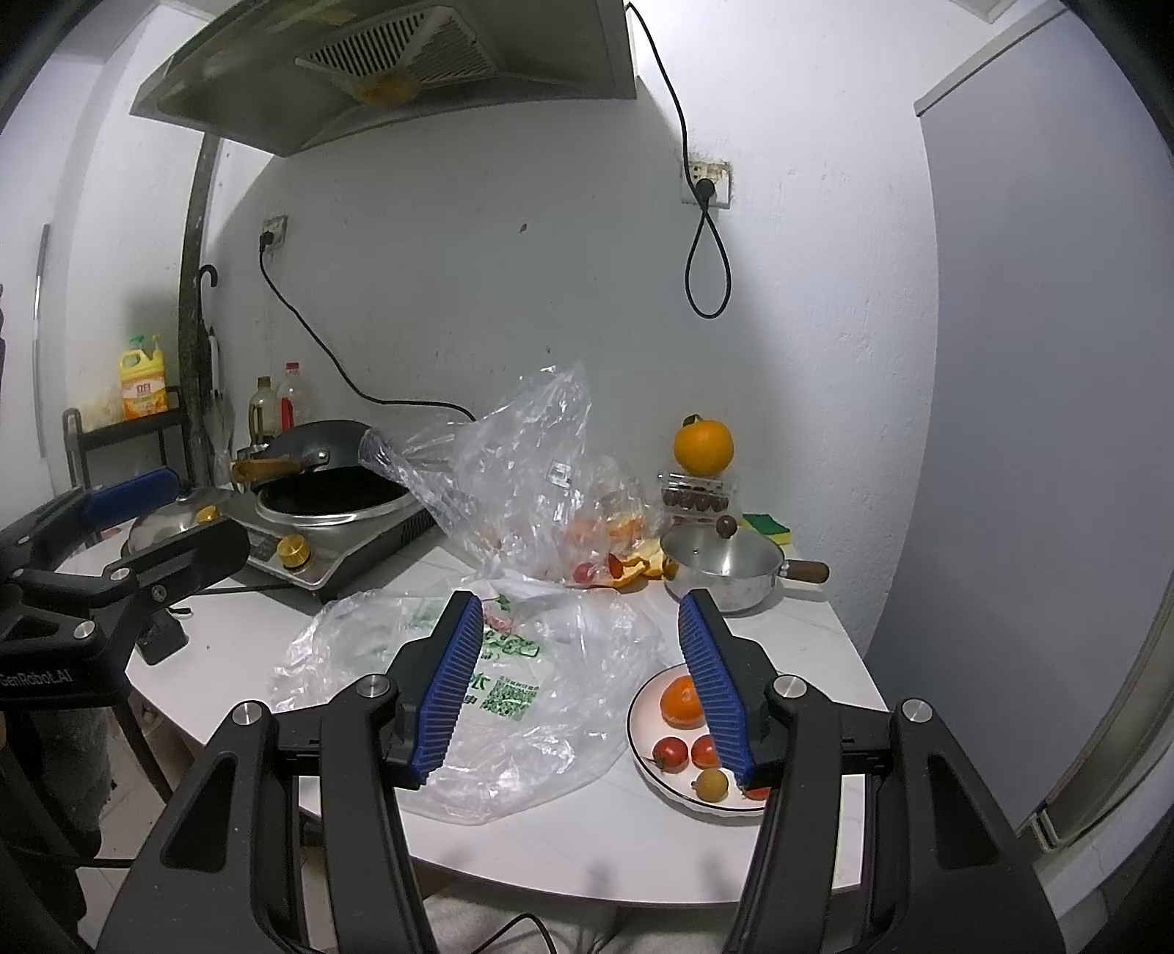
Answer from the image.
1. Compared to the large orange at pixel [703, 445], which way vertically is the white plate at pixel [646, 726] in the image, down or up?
down
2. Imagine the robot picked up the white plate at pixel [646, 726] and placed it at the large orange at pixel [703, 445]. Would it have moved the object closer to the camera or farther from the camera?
farther
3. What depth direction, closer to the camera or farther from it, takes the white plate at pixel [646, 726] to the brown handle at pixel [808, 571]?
farther
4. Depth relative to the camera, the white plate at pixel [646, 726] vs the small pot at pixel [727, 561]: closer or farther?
closer
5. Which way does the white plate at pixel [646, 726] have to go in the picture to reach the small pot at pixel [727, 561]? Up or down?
up
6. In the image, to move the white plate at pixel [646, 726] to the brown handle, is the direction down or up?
up
